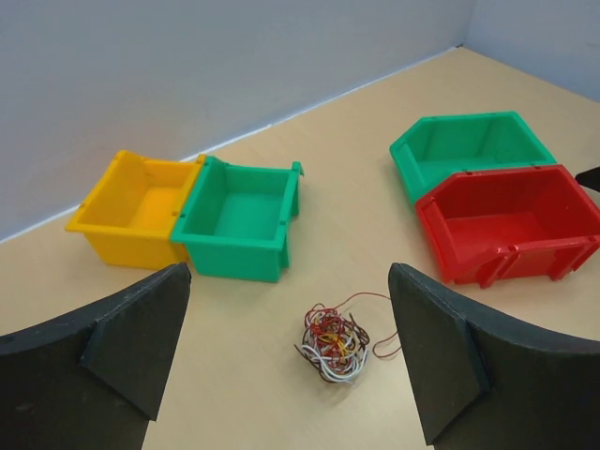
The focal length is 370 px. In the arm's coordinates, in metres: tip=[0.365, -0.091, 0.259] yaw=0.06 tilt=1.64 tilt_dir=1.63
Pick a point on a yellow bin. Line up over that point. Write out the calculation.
Yellow bin: pixel (129, 213)
Going straight down, the gripper lands at: (306, 434)
Error right in the picture ≈ -0.234 m
Error up in the picture ≈ 0.262 m
Picture right, in the arm's axes = (cos(yaw), sin(yaw)) = (cos(0.06), sin(0.06)) = (0.998, 0.060)
Picture up, in the arm's axes = (-sin(yaw), cos(yaw)) = (-0.060, 0.998)
Move = error right × picture right + error up × picture up = -0.234 × (0.998, 0.060) + 0.262 × (-0.060, 0.998) = (-0.249, 0.247) m
Goal = tip + move = (0.365, -0.091) + (-0.249, 0.247) = (0.116, 0.156) m
Length of the move = √((-0.249)² + 0.247²) = 0.351 m
Lined up before the move (within 0.02 m)? 0.351 ≥ 0.02, so no
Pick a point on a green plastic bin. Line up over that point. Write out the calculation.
Green plastic bin: pixel (234, 220)
Going straight down, the gripper lands at: (306, 434)
Error right in the picture ≈ -0.095 m
Error up in the picture ≈ 0.260 m
Picture right, in the arm's axes = (cos(yaw), sin(yaw)) = (cos(0.06), sin(0.06)) = (0.998, 0.060)
Picture up, in the arm's axes = (-sin(yaw), cos(yaw)) = (-0.060, 0.998)
Move = error right × picture right + error up × picture up = -0.095 × (0.998, 0.060) + 0.260 × (-0.060, 0.998) = (-0.110, 0.254) m
Goal = tip + move = (0.365, -0.091) + (-0.110, 0.254) = (0.255, 0.163) m
Length of the move = √((-0.110)² + 0.254²) = 0.277 m
Lined up before the move (within 0.02 m)? 0.277 ≥ 0.02, so no
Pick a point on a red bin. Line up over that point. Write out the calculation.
Red bin: pixel (511, 222)
Going straight down, the gripper lands at: (306, 434)
Error right in the picture ≈ 0.277 m
Error up in the picture ≈ 0.249 m
Picture right, in the arm's axes = (cos(yaw), sin(yaw)) = (cos(0.06), sin(0.06)) = (0.998, 0.060)
Picture up, in the arm's axes = (-sin(yaw), cos(yaw)) = (-0.060, 0.998)
Move = error right × picture right + error up × picture up = 0.277 × (0.998, 0.060) + 0.249 × (-0.060, 0.998) = (0.262, 0.265) m
Goal = tip + move = (0.365, -0.091) + (0.262, 0.265) = (0.627, 0.174) m
Length of the move = √(0.262² + 0.265²) = 0.373 m
Lined up before the move (within 0.02 m)? 0.373 ≥ 0.02, so no
